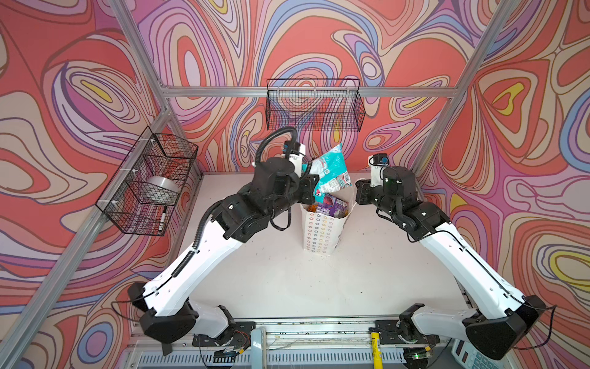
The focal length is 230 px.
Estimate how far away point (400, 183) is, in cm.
50.5
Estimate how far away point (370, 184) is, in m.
0.63
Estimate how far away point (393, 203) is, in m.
0.55
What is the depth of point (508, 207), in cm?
70.8
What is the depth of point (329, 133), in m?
1.11
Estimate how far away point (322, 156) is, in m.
0.61
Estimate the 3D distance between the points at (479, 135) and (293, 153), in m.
0.77
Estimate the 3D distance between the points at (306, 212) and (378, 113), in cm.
61.5
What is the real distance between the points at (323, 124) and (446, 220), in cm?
73.1
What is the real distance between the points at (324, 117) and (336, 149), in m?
0.48
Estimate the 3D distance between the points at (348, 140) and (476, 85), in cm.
53.1
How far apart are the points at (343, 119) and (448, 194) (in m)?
0.58
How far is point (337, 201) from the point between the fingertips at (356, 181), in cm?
14.1
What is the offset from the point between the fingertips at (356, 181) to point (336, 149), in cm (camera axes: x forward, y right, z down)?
-11.0, -8.7, -8.3
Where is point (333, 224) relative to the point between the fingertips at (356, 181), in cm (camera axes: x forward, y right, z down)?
3.2, -7.1, 14.4
